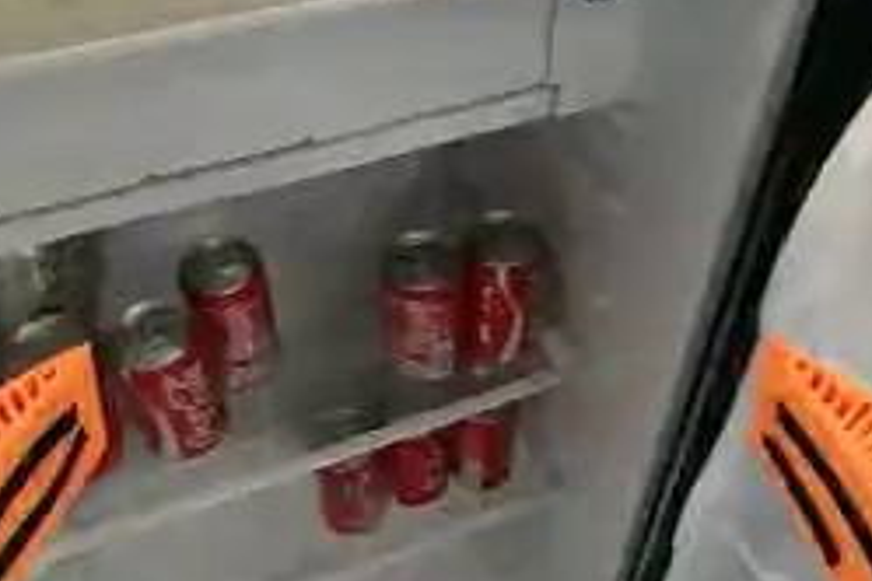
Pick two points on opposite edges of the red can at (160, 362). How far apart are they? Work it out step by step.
Real size ≈ 10.6 cm
Opposite edges: (135, 305), (201, 452)
Size in pixels = √((201 − 135)² + (452 − 305)²) = 161 px
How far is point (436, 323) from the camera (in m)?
0.559
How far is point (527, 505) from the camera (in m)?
0.717
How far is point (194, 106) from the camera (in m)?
0.358
